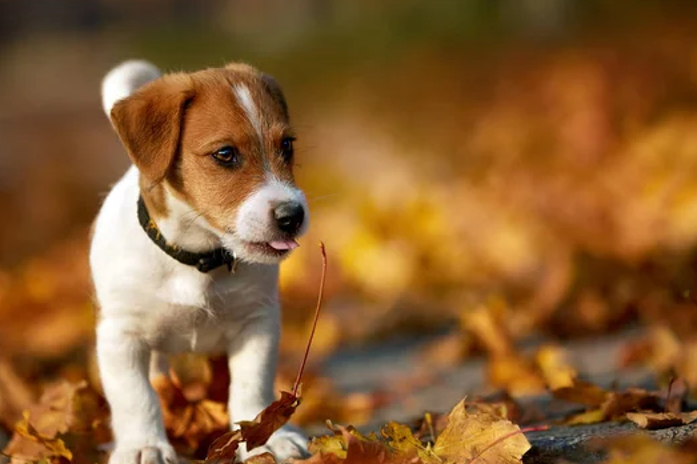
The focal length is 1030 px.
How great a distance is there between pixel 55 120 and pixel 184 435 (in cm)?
1347

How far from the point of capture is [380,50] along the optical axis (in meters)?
12.2

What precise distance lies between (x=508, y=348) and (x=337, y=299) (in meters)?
2.16

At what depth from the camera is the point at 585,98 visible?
8.23 meters

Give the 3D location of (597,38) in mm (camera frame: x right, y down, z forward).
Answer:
(2461, -1915, 10114)

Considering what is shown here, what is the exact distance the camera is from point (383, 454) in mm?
2476

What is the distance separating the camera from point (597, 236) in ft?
19.7

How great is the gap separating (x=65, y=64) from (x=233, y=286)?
22587mm

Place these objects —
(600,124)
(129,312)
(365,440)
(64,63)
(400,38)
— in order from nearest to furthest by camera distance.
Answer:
(365,440)
(129,312)
(600,124)
(400,38)
(64,63)

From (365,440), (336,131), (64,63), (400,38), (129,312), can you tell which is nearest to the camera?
(365,440)

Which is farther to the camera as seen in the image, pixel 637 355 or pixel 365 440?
pixel 637 355

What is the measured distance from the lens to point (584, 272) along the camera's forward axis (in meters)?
5.16

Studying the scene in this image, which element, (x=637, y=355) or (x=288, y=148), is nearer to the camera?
(x=288, y=148)

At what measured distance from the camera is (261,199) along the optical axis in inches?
114

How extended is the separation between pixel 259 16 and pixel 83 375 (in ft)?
71.7

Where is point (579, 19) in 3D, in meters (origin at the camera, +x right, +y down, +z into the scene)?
(2.54, -2.34, 11.30)

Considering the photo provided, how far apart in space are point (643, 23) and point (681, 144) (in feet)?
12.7

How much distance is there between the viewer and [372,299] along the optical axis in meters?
6.15

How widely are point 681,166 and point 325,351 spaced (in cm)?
260

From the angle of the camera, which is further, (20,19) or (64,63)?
(20,19)

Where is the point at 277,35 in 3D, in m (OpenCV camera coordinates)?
(-1.16, -3.24, 16.90)

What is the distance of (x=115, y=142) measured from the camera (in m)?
13.9

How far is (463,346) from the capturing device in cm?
482
